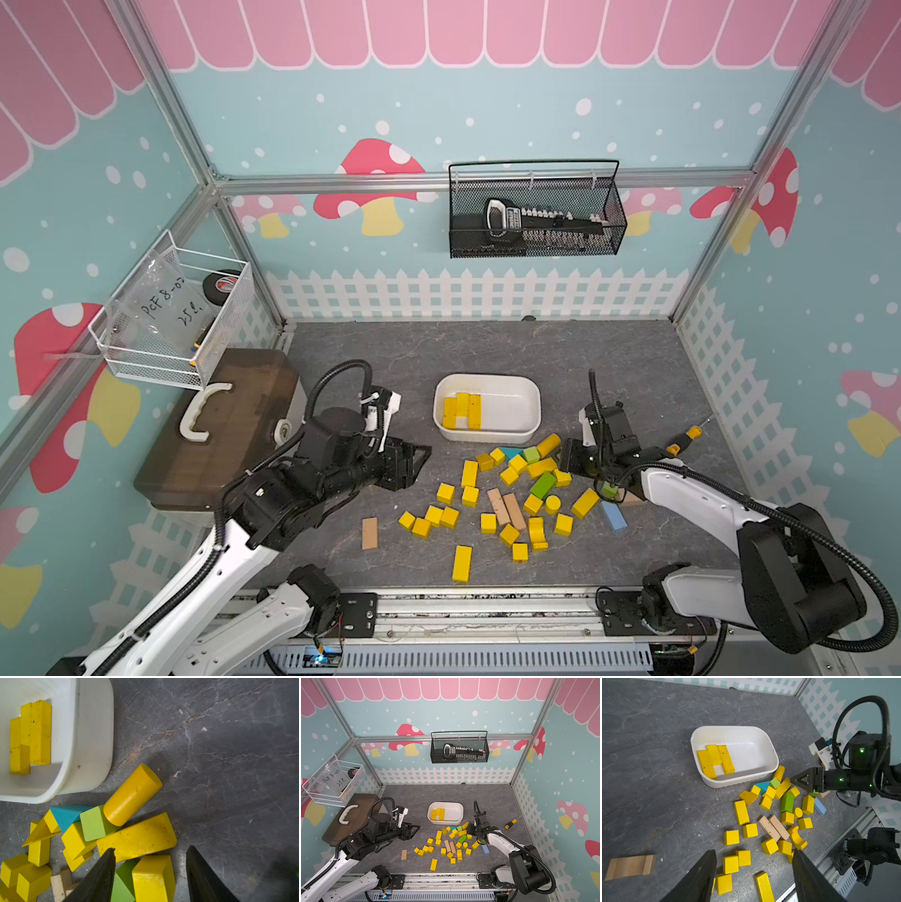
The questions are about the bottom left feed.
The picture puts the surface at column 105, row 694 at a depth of one hundred thirty-three millimetres.
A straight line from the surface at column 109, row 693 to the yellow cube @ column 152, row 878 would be one hundred eighty-two millimetres long.
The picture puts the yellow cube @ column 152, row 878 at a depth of one hundred seven millimetres.
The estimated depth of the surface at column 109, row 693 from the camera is one hundred forty-one millimetres.
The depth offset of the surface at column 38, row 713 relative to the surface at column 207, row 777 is seventy-three millimetres.
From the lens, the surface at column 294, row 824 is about ninety-six millimetres away.
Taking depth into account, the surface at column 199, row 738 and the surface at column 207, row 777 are thirty-six millimetres apart.
